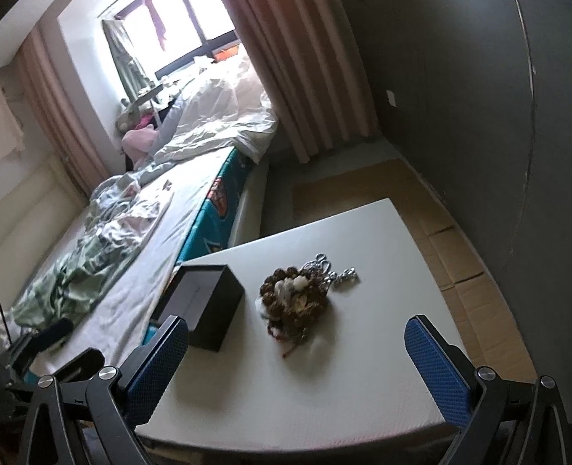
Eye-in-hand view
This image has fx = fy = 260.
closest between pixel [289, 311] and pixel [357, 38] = pixel [289, 311]
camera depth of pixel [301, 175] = 1.62m
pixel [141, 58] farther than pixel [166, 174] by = 0.72m
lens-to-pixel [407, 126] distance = 1.12m
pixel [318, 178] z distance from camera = 1.52m
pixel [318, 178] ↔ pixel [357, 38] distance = 0.99m
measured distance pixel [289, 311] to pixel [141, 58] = 2.96m
